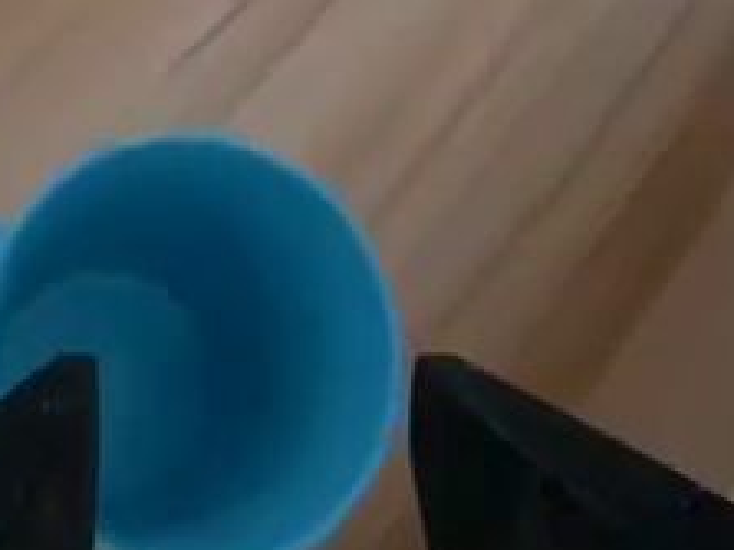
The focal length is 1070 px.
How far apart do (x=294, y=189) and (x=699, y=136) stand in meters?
0.216

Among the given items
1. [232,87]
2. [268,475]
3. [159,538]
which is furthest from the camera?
[232,87]

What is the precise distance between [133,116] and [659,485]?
24.7 cm

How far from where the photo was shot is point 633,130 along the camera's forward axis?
1.255ft

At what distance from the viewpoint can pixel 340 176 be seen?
13.02 inches

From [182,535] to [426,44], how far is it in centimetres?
19.2

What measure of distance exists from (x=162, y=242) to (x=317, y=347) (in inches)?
1.92

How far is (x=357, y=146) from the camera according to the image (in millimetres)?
335

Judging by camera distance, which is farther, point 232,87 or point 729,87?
point 729,87

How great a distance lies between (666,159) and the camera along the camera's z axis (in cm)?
38.6

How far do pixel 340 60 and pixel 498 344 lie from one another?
10.1 centimetres

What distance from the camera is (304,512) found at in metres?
0.215

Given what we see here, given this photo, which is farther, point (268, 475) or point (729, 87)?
point (729, 87)

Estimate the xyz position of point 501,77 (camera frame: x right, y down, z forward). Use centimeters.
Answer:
(4.3, -6.6, 36.3)

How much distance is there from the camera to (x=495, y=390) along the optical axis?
0.100 m

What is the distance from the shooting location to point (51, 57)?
0.971ft

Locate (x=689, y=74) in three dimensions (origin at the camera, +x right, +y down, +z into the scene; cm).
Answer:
(11.1, -7.1, 39.7)

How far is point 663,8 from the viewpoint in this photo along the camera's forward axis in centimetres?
39.8

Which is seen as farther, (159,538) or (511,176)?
(511,176)

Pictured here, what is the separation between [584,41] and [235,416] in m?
0.192

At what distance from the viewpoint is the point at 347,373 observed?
0.233m

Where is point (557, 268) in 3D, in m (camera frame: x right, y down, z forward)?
(0.059, -0.003, 0.359)

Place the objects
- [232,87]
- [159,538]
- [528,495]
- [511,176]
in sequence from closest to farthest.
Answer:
[528,495], [159,538], [232,87], [511,176]
